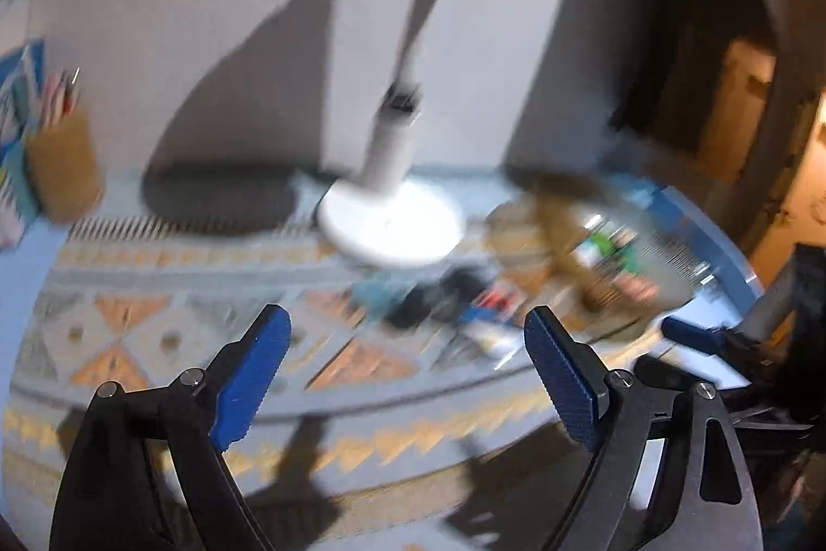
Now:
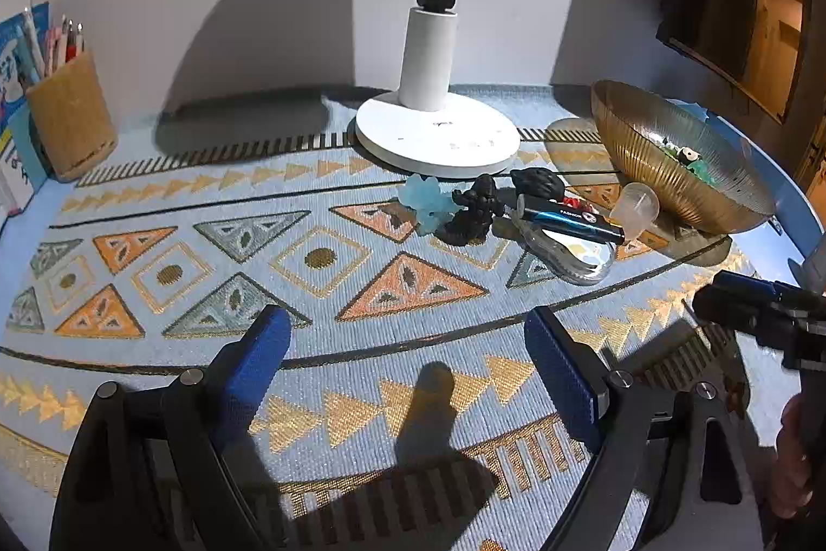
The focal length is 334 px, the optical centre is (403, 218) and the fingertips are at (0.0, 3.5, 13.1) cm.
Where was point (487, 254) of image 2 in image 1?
[419, 342]
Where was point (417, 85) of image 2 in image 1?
[376, 177]
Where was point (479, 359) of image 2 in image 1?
[407, 421]
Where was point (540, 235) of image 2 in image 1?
[465, 327]
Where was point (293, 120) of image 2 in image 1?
[266, 199]
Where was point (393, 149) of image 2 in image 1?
[351, 243]
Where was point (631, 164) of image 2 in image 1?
[558, 258]
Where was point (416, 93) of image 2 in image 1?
[375, 184]
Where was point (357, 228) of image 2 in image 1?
[321, 312]
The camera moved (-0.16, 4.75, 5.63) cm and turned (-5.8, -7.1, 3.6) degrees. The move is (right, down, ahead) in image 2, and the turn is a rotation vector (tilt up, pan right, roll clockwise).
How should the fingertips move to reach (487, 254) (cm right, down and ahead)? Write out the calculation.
In image 1: (419, 342)
Lens distortion: too large to triangulate
Depth by eye: about 20.6 cm
Right of the camera = (x - centre x) * depth / focal length = (487 - 403) * 20.6 / 334 = 5.2 cm
Down from the camera = (y - centre y) * depth / focal length = (254 - 218) * 20.6 / 334 = 2.2 cm
From the fingertips = (right, down, depth) - fingertips = (5.2, 2.2, 20.6) - (0.0, 3.5, 13.1) = (5.2, -1.3, 7.5) cm
If I closed now, would that point be between the fingertips? no
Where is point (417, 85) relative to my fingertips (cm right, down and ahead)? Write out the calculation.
In image 1: (376, 177)
Lens distortion: too large to triangulate
Depth by eye: about 30.0 cm
Right of the camera: about 1.3 cm
Down from the camera: about -12.7 cm
From the fingertips = (right, down, depth) - fingertips = (1.3, -12.7, 30.0) - (0.0, 3.5, 13.1) = (1.3, -16.2, 16.9) cm
If I closed now, would that point be between the fingertips? no
